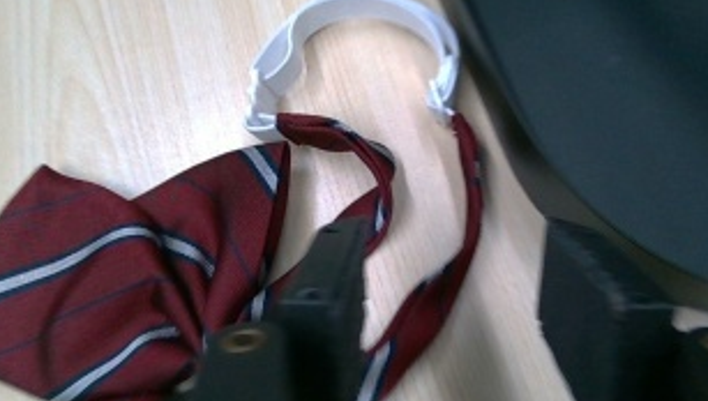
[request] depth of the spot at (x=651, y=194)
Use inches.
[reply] 5.5 in
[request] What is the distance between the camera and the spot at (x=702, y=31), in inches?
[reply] 6.0 in
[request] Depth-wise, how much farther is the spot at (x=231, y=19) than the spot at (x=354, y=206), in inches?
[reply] 1.2 in
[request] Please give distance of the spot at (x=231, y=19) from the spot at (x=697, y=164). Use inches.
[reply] 6.4 in
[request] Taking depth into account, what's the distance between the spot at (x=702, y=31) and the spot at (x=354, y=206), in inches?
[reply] 4.9 in
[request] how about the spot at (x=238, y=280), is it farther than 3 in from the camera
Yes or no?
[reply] yes
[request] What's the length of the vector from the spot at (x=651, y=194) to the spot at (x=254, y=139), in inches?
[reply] 4.9 in
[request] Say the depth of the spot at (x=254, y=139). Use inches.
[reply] 6.7 in
